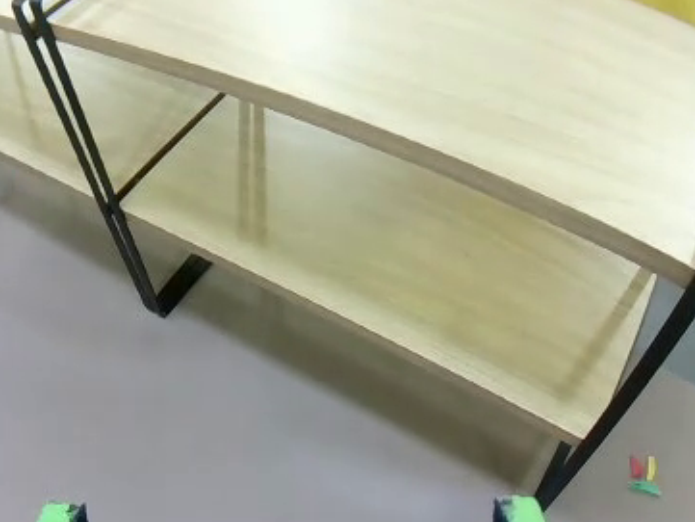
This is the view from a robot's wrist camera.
Camera-to-spot at x=201, y=245 range?
Somewhere near 47.9 centimetres.
What is the Euclidean distance between the spot at x=526, y=51 and the spot at x=201, y=245?
It's about 25.7 centimetres.
How far away does the spot at x=526, y=51 sit from the point where this was shot?
The spot at x=526, y=51 sits about 33.4 centimetres away.
